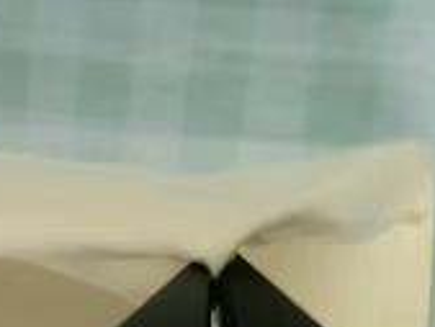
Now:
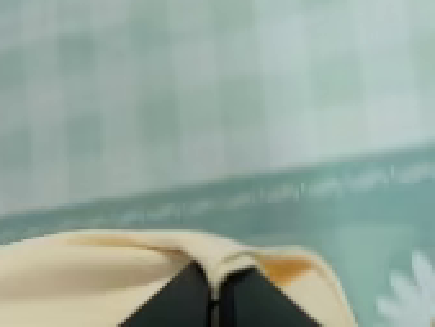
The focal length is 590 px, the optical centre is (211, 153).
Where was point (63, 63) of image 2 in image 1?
[82, 111]
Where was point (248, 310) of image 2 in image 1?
on the gripper
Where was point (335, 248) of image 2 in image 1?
out of view
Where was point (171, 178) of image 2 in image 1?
hidden
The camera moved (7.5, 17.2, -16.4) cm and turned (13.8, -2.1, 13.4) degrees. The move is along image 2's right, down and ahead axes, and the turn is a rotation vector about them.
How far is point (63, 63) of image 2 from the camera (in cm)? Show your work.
Match in image 1: (82, 111)
Lens distortion: small
With the camera's turn undone = (82, 111) rotated by (-13.8, 2.1, -13.4) degrees = (113, 282)
Parallax in y = 282 - 63 = 219 px
Pixels from centre = 282 - 153 = 129 px
Depth = (focal length * move down - pixels from centre * move ahead) / parallax = (590 * 17.2 - 129 * (-16.4)) / 219 = (10148 - (-2115.6)) / 219 = 12263.6 / 219 = 56.0 cm
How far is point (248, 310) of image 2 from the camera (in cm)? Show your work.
Match in image 1: it moves with the camera, so can't triangulate
Estimated depth ~ 14.7 cm
